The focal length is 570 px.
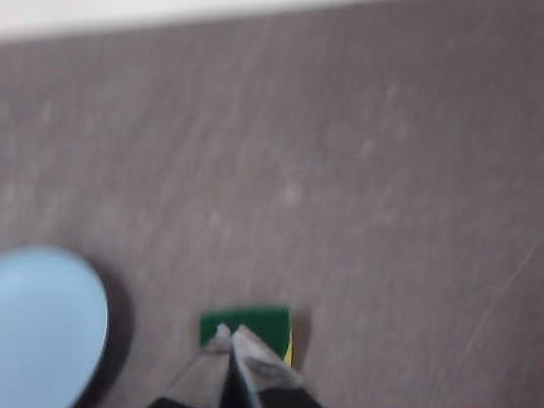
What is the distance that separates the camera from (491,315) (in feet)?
1.341

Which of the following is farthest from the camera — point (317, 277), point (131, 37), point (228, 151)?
point (131, 37)

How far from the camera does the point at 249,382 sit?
0.101 metres

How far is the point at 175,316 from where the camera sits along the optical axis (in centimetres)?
46.0

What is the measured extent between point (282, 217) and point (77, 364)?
0.701 feet

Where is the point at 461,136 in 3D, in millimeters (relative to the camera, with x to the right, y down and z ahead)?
(169, -60, 529)

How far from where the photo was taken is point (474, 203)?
1.565ft

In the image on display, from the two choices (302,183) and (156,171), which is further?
(156,171)

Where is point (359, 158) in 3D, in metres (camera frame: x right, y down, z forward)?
(0.081, -0.042, 0.538)

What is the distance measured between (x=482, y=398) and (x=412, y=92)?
31.7 centimetres

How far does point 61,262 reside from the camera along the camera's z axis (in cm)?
49.4

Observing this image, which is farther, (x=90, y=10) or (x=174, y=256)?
(x=90, y=10)

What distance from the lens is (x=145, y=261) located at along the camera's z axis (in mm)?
505

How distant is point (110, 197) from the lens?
572 millimetres

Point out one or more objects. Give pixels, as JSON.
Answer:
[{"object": "cloth", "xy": [247, 323]}]

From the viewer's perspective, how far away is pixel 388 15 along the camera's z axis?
0.686 meters

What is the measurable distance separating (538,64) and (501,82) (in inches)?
1.59

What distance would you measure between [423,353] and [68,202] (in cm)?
38.0
